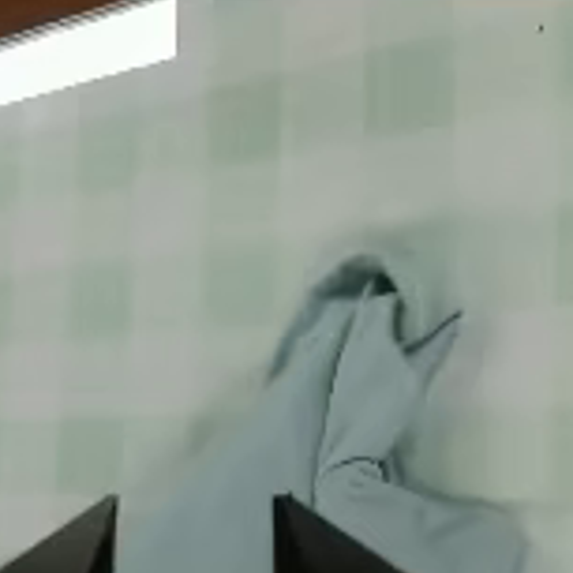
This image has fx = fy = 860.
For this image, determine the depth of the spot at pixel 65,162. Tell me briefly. The distance between the lens and the spot at pixel 65,162 is 18.1 in.
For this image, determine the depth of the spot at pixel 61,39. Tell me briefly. The distance between the lens and the spot at pixel 61,39 is 19.3 in.
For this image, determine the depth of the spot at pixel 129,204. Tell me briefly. The distance between the lens and the spot at pixel 129,204 is 17.3 in.
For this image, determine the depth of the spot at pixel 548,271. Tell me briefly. The distance between the lens and the spot at pixel 548,271 is 13.8 in.
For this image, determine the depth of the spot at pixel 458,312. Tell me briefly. The distance between the lens and the spot at pixel 458,312 is 14.3 in.
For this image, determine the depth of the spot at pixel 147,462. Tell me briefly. The distance between the lens and the spot at pixel 147,462 is 16.0 in.
